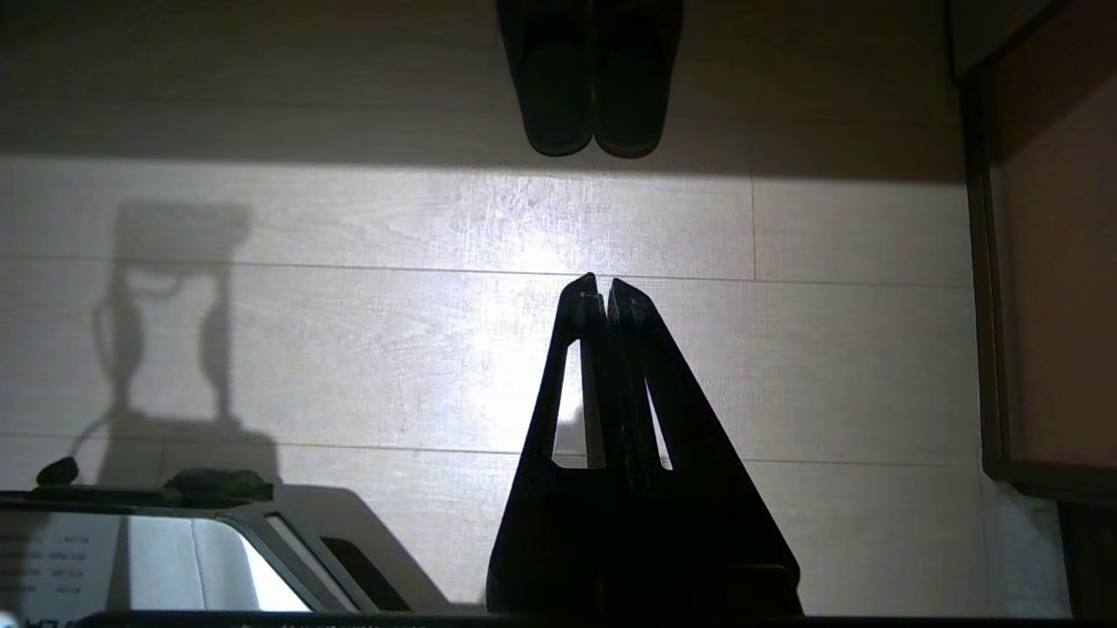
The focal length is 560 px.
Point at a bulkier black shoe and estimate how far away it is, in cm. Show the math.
Position in the image: (544, 24)
Edges: (513, 78), (591, 75)
Size in the image = sqrt((591 - 513)**2 + (78 - 75)**2) = 78 px
Physical size ~ 9.0 cm
Distance = focal length * physical size / size in the image = 560 * 9.0 / 78 = 64.6 cm
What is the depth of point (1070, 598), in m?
0.581
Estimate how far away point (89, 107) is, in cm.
66.1
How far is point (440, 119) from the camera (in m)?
0.659
